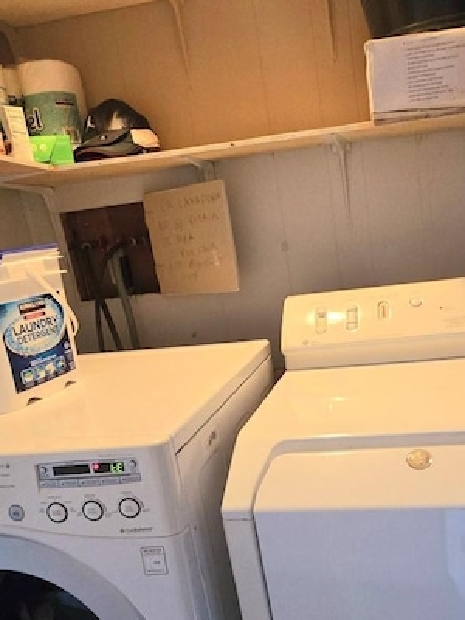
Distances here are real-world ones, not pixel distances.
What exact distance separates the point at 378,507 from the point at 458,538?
0.40 ft

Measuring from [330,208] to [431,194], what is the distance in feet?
0.94

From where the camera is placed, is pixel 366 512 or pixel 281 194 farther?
pixel 281 194

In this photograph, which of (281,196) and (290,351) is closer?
(290,351)

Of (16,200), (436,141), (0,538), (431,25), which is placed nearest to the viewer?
(0,538)

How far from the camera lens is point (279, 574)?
0.85 meters

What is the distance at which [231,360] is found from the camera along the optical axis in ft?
4.39

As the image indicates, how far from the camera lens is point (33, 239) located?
1.93 metres

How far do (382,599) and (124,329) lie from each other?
4.20 ft

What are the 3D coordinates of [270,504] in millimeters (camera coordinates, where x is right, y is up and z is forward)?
(61, -305, 840)

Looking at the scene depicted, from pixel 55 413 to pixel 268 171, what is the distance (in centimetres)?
95

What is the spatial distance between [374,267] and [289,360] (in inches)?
17.9

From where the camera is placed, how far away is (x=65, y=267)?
1.91 metres

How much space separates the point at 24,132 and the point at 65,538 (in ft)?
3.31

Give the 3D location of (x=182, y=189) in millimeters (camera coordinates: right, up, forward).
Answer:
(-132, 330, 1714)

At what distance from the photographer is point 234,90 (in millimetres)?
1718

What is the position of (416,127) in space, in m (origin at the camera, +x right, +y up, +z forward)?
(0.44, 0.42, 1.36)

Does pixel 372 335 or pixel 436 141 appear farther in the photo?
pixel 436 141

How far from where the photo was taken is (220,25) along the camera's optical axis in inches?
67.0

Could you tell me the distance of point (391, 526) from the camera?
777 mm

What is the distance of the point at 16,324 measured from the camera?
47.0 inches

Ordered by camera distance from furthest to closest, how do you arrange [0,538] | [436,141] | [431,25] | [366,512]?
1. [436,141]
2. [431,25]
3. [0,538]
4. [366,512]

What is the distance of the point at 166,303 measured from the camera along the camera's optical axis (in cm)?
184
